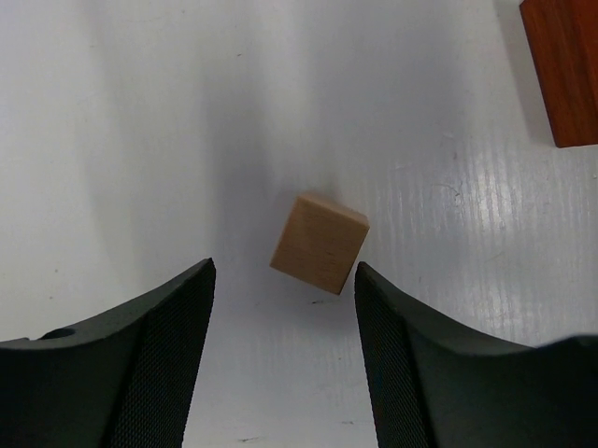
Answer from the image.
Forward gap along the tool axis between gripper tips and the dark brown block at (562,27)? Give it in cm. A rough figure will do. 5 cm
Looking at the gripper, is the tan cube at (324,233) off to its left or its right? right
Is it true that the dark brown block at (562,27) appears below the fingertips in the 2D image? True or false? false
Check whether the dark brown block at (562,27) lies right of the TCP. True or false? true
